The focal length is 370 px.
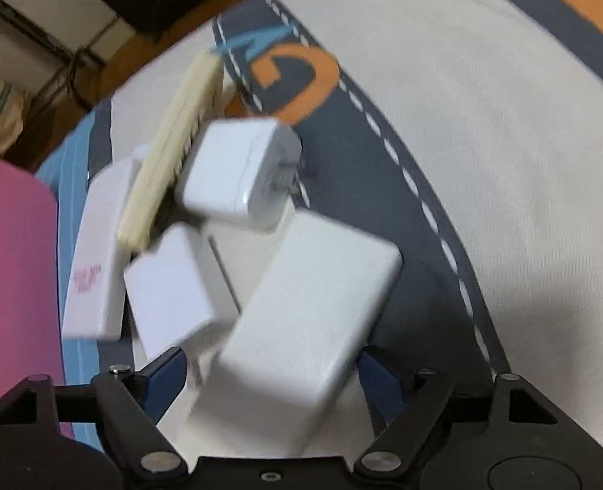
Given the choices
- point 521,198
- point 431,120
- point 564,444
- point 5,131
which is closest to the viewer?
point 564,444

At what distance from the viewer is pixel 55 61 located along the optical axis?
1248mm

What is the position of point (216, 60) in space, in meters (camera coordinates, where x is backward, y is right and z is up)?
(-0.181, -0.044, 0.101)

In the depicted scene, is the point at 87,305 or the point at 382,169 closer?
the point at 382,169

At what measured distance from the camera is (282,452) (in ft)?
0.406

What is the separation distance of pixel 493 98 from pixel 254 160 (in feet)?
0.382

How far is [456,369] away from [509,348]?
2.1 centimetres

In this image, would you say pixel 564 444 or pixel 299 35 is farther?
pixel 299 35

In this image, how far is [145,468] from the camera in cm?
5.0

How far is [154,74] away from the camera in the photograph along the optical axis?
292mm

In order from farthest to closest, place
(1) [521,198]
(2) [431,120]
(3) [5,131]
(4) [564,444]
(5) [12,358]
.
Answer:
(3) [5,131], (5) [12,358], (2) [431,120], (1) [521,198], (4) [564,444]

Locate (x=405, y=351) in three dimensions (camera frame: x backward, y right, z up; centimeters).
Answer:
(-13.2, 3.9, -3.9)

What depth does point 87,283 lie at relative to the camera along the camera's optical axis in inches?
7.50

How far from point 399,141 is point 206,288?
10.8 centimetres

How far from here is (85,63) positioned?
1.266 meters

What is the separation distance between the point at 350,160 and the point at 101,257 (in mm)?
145

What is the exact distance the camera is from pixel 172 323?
0.506 ft

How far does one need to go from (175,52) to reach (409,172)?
0.834ft

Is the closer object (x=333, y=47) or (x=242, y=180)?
(x=242, y=180)

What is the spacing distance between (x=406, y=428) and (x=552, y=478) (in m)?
0.032

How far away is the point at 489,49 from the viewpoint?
0.513ft

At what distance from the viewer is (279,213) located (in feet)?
0.579

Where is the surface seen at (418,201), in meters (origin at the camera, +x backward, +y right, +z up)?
(-0.149, 0.048, 0.018)
